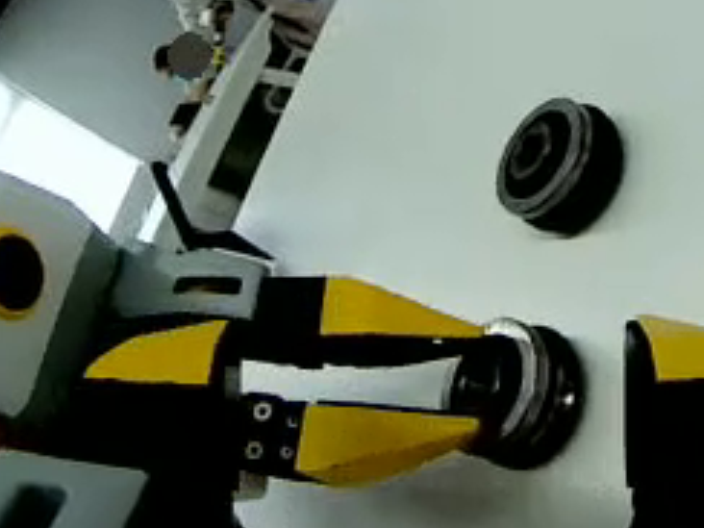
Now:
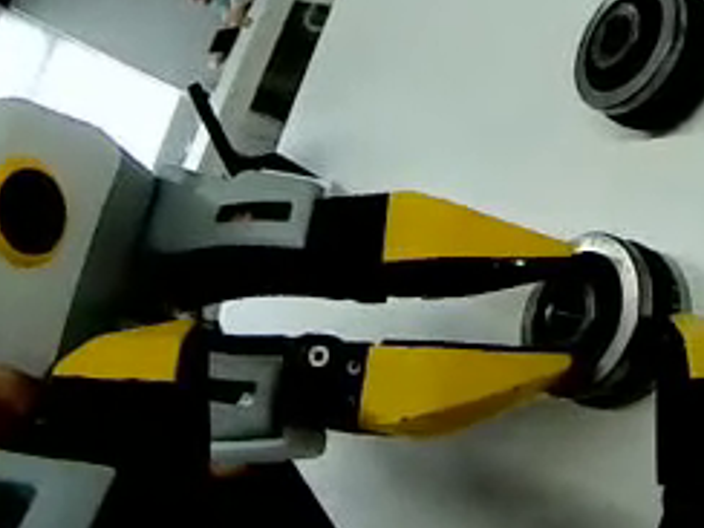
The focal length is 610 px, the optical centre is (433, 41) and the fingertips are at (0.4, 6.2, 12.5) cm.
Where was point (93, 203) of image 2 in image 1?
[66, 268]
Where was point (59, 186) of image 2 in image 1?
[38, 252]
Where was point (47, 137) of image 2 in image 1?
[30, 209]
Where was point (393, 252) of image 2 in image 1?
[329, 326]
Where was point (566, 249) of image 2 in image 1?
[478, 331]
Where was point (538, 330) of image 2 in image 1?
[454, 397]
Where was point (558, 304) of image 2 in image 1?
[470, 376]
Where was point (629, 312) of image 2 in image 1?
[528, 386]
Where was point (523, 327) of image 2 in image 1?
[443, 393]
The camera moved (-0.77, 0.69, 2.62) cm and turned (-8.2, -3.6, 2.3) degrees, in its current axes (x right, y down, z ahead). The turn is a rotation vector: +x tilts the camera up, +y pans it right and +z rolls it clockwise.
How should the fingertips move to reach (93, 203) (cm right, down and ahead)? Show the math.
Same point in image 1: (66, 268)
Lens distortion: too large to triangulate
Estimated depth ≈ 13.7 cm
Right of the camera ≈ -8.8 cm
Down from the camera ≈ 4.2 cm
Offset = (right, down, depth) - fingertips = (-8.8, 4.2, 13.7) - (0.4, 6.2, 12.5) = (-9.2, -2.0, 1.2) cm
Would the fingertips close on that exact spot? no
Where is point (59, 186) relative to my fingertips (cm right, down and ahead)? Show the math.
Same point in image 1: (38, 252)
Lens distortion: too large to triangulate
Estimated depth ≈ 13.2 cm
Right of the camera ≈ -9.6 cm
Down from the camera ≈ 3.7 cm
Offset = (right, down, depth) - fingertips = (-9.6, 3.7, 13.2) - (0.4, 6.2, 12.5) = (-10.0, -2.5, 0.7) cm
Would the fingertips close on that exact spot? no
